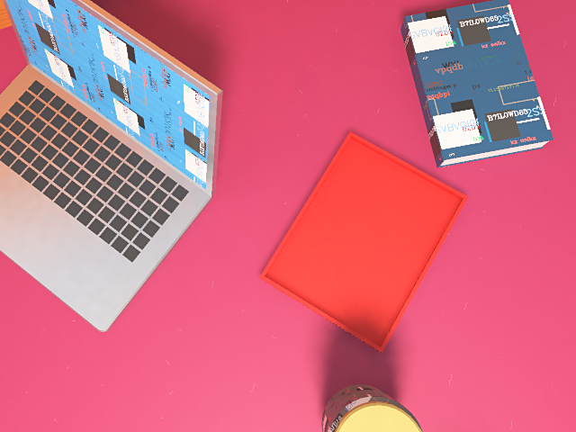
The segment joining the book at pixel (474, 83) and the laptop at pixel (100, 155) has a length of 48.5 centimetres.
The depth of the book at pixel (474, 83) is 65.7 centimetres.
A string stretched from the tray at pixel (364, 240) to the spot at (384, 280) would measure 5.4 centimetres.
